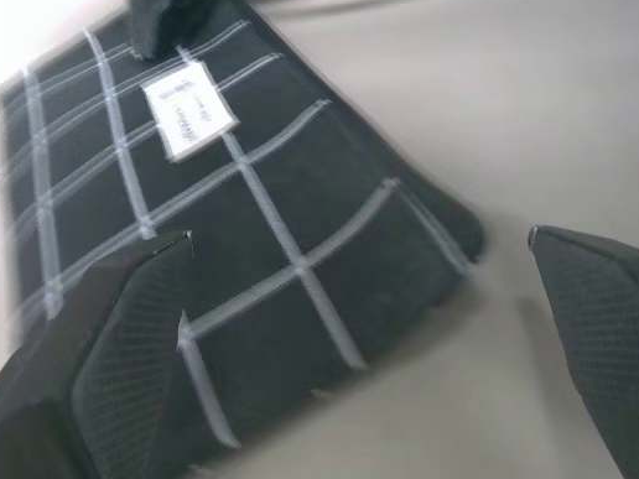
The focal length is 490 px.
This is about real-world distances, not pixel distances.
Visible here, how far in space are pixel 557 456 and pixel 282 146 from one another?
0.105 meters

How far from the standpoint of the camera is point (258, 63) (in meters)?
0.172

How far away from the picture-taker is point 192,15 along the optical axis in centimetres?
19.6

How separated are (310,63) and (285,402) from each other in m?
0.131

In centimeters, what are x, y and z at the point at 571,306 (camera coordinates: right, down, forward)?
(4.6, 1.2, 8.8)

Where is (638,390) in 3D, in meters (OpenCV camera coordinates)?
(0.046, 0.022, 0.070)

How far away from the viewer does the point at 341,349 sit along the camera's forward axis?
0.376 feet

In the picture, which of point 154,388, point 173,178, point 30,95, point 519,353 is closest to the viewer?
point 154,388

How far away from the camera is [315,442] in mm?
116

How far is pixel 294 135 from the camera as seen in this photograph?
147mm

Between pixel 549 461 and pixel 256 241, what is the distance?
0.277 feet

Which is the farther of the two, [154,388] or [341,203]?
[341,203]

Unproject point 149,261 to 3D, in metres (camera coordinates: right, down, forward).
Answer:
(-0.028, 0.004, 0.080)

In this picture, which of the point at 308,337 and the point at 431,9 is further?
the point at 431,9

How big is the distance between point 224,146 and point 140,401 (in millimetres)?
98

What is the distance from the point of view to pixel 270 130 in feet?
0.495

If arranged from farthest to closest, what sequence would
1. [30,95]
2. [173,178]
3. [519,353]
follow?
[30,95] → [173,178] → [519,353]

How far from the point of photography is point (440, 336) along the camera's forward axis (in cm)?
12.0

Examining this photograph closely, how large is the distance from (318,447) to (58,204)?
12.4 cm

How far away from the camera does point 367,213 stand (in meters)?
0.126

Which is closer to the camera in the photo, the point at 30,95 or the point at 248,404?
the point at 248,404

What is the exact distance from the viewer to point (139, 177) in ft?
0.527

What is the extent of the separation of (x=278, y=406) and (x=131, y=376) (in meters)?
0.051
